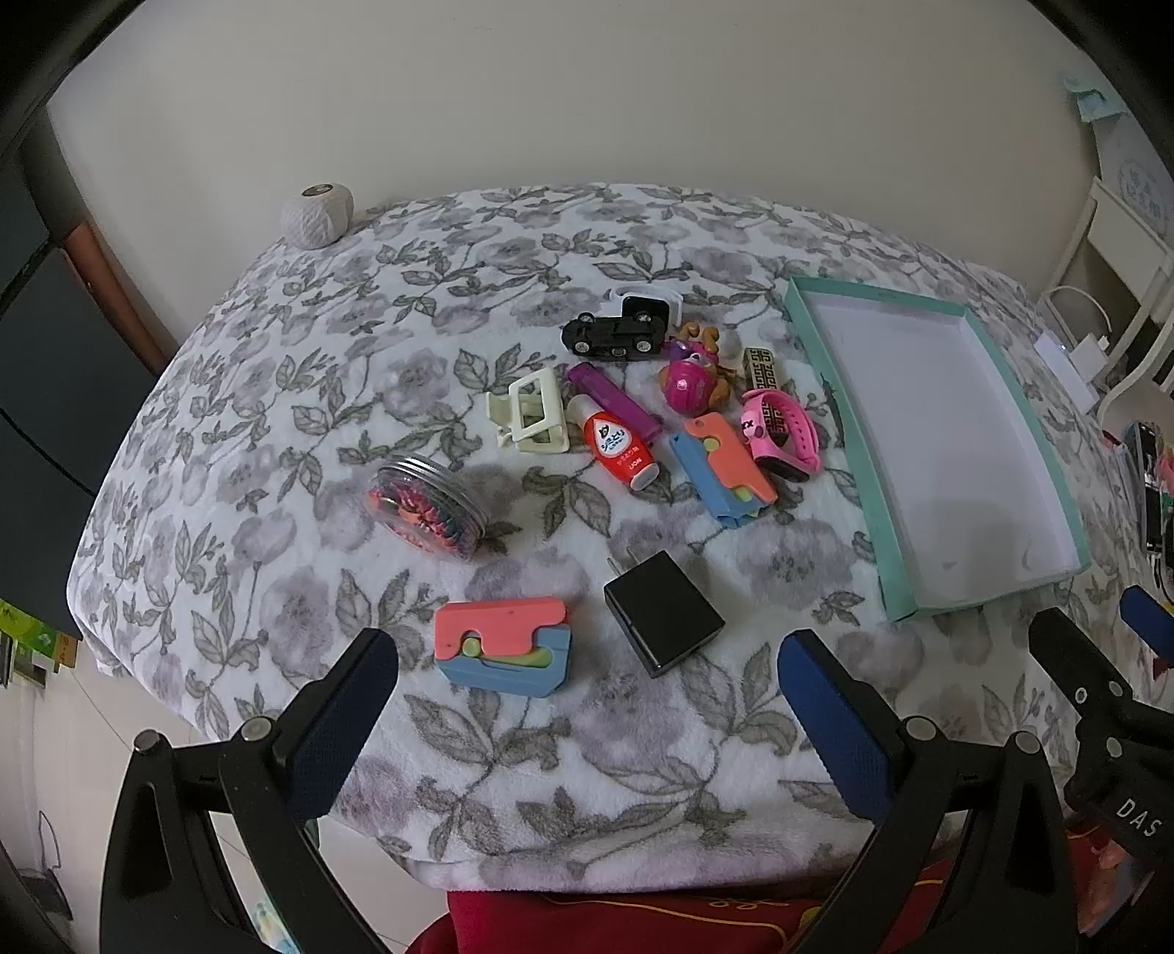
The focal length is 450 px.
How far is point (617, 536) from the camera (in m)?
0.26
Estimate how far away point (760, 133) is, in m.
0.40
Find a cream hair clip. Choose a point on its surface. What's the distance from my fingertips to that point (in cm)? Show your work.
Where the fingertips would meet: at (584, 622), depth ≈ 13.1 cm
Cream hair clip: at (529, 414), depth ≈ 28.2 cm
Forward = object depth - fingertip depth = 28.2 - 13.1 = 15.1 cm
Right of the fingertips ≈ -3.5 cm
Down from the fingertips ≈ -9.2 cm
Total distance = √(forward² + right² + down²) = √(15.1² + (-3.5)² + (-9.2)²) = 18.0 cm
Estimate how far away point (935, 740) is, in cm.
5.6
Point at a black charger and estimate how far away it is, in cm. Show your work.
Pixel: (662, 613)
Edges: (631, 568), (690, 654)
Size in the image = √((690 - 631)² + (654 - 568)²) = 104 px
Physical size ≈ 5.2 cm
Depth = focal length × physical size / size in the image = 450 × 5.2 / 104 = 22.5 cm
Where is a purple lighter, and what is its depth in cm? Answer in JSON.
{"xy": [610, 392], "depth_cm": 30.0}
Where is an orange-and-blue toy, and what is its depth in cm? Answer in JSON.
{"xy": [503, 644], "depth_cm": 21.7}
